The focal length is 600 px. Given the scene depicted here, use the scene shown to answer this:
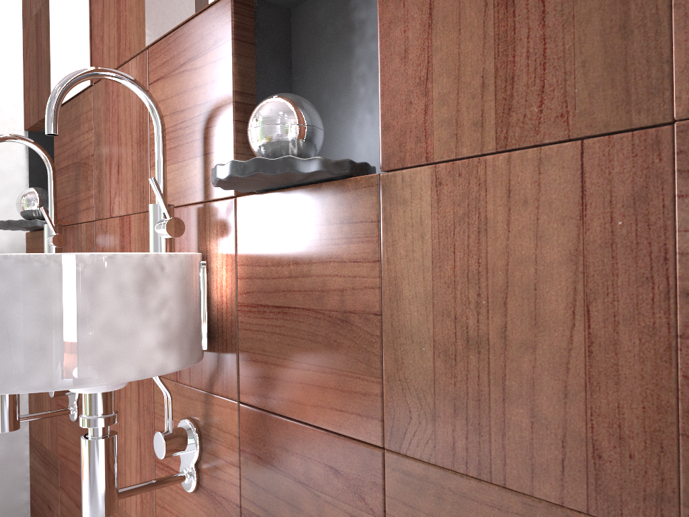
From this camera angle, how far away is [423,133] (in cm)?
63

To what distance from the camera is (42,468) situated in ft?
5.79

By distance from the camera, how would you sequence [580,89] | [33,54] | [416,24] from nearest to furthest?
[580,89], [416,24], [33,54]

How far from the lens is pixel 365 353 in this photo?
0.71 meters

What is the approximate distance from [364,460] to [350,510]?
7cm

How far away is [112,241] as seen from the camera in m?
1.31

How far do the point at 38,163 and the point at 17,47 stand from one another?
36cm

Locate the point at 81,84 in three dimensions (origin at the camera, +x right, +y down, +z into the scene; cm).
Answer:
(-64, -42, 144)

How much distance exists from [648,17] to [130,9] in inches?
42.0

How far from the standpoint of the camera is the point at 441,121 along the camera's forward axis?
24.2 inches

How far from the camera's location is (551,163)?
52 cm

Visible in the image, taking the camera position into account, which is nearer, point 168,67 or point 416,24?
point 416,24

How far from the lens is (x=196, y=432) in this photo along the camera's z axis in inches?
40.0

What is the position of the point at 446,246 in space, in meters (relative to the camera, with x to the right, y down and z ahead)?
(0.10, -0.01, 0.61)

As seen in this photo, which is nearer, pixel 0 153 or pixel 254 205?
pixel 254 205

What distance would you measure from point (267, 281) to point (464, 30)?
1.44ft

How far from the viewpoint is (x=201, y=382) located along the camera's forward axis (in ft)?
3.32

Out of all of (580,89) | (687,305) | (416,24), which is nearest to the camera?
(687,305)

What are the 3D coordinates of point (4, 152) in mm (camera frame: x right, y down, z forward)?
(-1046, -326, 1835)

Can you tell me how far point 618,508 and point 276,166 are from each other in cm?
48

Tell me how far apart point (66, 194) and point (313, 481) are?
3.70 feet

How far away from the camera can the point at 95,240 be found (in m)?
1.40
